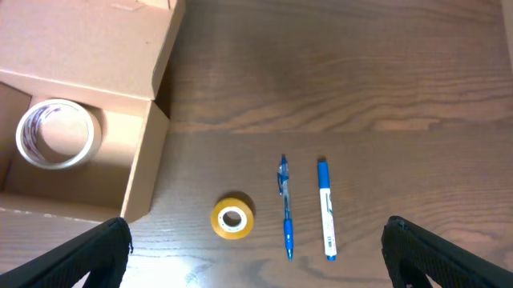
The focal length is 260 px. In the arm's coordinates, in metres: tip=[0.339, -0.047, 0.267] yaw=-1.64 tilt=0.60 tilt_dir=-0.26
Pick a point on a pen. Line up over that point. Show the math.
Pen: at (323, 171)
Going straight down, the gripper lands at: (229, 199)
Offset right in the image ≈ 0.135 m
Offset up in the image ≈ 0.039 m
Image right, in the arm's axes = (cos(yaw), sin(yaw)) = (cos(-1.64), sin(-1.64)) = (-0.069, -0.998)
Image up, in the arm's axes = (-sin(yaw), cos(yaw)) = (0.998, -0.069)
Move = offset right × image right + offset up × image up = 0.135 × (-0.069, -0.998) + 0.039 × (0.998, -0.069) = (0.030, -0.137) m
Target = tip + move = (0.339, -0.047) + (0.030, -0.137) = (0.369, -0.184) m
Distance to move = √(0.030² + (-0.137)²) = 0.140 m
Lined up already (within 0.02 m)? 0.140 ≥ 0.02, so no
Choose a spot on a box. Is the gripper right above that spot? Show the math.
Box: at (86, 48)
Going straight down, the gripper lands at: (229, 199)
Offset right in the image ≈ -0.164 m
Offset up in the image ≈ 0.166 m
Image right, in the arm's axes = (cos(yaw), sin(yaw)) = (cos(-1.64), sin(-1.64)) = (-0.069, -0.998)
Image up, in the arm's axes = (-sin(yaw), cos(yaw)) = (0.998, -0.069)
Move = offset right × image right + offset up × image up = -0.164 × (-0.069, -0.998) + 0.166 × (0.998, -0.069) = (0.177, 0.152) m
Target = tip + move = (0.339, -0.047) + (0.177, 0.152) = (0.516, 0.105) m
Distance to move = √(0.177² + 0.152²) = 0.233 m
Lined up (within 0.02 m)? 0.233 ≥ 0.02, so no
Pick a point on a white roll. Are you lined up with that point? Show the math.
White roll: at (49, 107)
Going straight down, the gripper lands at: (229, 199)
Offset right in the image ≈ -0.237 m
Offset up in the image ≈ 0.116 m
Image right, in the arm's axes = (cos(yaw), sin(yaw)) = (cos(-1.64), sin(-1.64)) = (-0.069, -0.998)
Image up, in the arm's axes = (-sin(yaw), cos(yaw)) = (0.998, -0.069)
Move = offset right × image right + offset up × image up = -0.237 × (-0.069, -0.998) + 0.116 × (0.998, -0.069) = (0.132, 0.229) m
Target = tip + move = (0.339, -0.047) + (0.132, 0.229) = (0.471, 0.182) m
Distance to move = √(0.132² + 0.229²) = 0.264 m
Lined up (within 0.02 m)? 0.264 ≥ 0.02, so no
